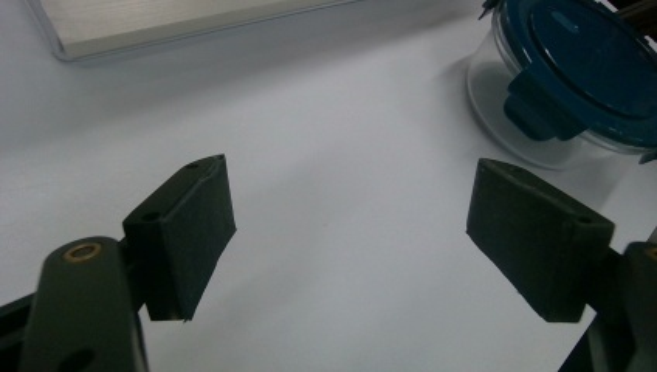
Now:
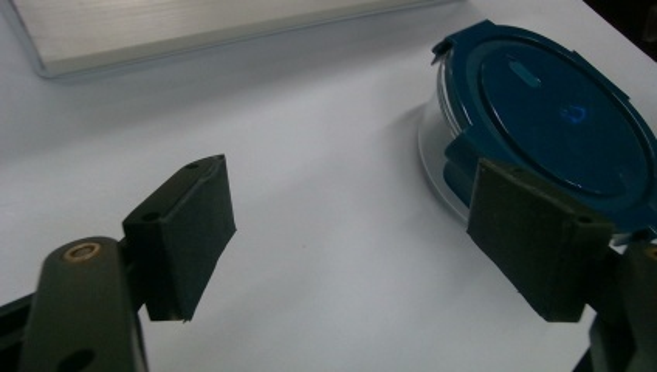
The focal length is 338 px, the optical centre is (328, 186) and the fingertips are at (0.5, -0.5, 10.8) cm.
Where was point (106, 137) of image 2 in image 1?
[125, 120]
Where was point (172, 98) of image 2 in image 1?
[188, 81]
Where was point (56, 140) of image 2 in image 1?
[78, 123]
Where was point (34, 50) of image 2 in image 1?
[53, 32]
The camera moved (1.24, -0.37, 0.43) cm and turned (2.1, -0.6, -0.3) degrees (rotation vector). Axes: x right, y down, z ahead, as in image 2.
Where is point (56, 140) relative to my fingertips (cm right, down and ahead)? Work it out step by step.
In image 1: (78, 123)
Lens distortion: small
Corrected for the turn = (78, 123) rotated by (-2.1, 0.6, 0.3) degrees = (85, 135)
Shift in x = 85 − 56 = 29 px
Pixels from centre = 85 − 328 = -243 px
Depth = (focal length × move right − pixels from centre × move ahead) / shift = (338 × 1.24 − (-243) × 0.43) / 29 = (419.12 − (-104.49)) / 29 = 523.61 / 29 = 18.1 cm
Right of the camera ≈ -14.8 cm
Down from the camera ≈ -2.5 cm
Offset = (right, down, depth) − fingertips = (-14.8, -2.5, 18.1) − (0.5, -0.5, 10.8) = (-15.3, -2.0, 7.3) cm
Between the fingers? no
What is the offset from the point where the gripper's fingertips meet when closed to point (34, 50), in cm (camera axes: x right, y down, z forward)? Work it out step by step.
In image 1: (53, 32)
Lens distortion: small
Corrected for the turn = (53, 32) rotated by (-2.1, 0.6, 0.3) degrees = (64, 47)
Shift in x = 64 − 34 = 30 px
Pixels from centre = 64 − 328 = -264 px
Depth = (focal length × move right − pixels from centre × move ahead) / shift = (338 × 1.24 − (-264) × 0.43) / 30 = (419.12 − (-113.52)) / 30 = 532.64 / 30 = 17.8 cm
Right of the camera ≈ -15.7 cm
Down from the camera ≈ -7.2 cm
Offset = (right, down, depth) − fingertips = (-15.7, -7.2, 17.8) − (0.5, -0.5, 10.8) = (-16.2, -6.7, 7.0) cm
Between the fingers? no
